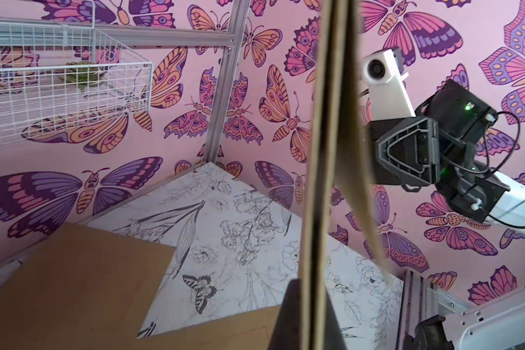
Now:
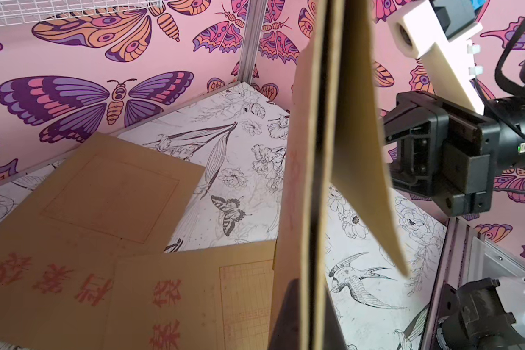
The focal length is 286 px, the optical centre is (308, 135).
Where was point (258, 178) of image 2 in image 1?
[227, 252]
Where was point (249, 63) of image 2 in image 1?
[214, 145]
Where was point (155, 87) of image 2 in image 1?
[126, 173]
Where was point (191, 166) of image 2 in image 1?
[161, 248]
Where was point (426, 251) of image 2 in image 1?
[387, 306]
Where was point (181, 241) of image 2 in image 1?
[154, 324]
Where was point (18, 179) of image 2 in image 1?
out of view
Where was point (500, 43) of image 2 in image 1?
hidden
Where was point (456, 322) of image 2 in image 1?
out of view
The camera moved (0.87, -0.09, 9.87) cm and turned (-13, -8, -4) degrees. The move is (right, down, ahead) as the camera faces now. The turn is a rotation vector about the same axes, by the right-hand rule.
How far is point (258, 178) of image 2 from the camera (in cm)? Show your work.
Same point in image 1: (227, 252)
Lens distortion: small, but non-square pixels can throw off triangulation
Estimated depth ≈ 65.8 cm
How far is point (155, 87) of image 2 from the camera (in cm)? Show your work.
Same point in image 1: (126, 173)
Lens distortion: small
Without the rotation = (126, 173) rotated by (13, 8, 4) degrees = (178, 97)
Disparity in x = 178 - 155 = 23 px
Pixels from centre = 178 - 308 = -130 px
Depth = (focal length * move right - pixels from centre * move ahead) / disparity = (286 * 0.87 - (-130) * 9.87) / 23 = (248.82 - (-1283.1)) / 23 = 1531.92 / 23 = 66.6 cm
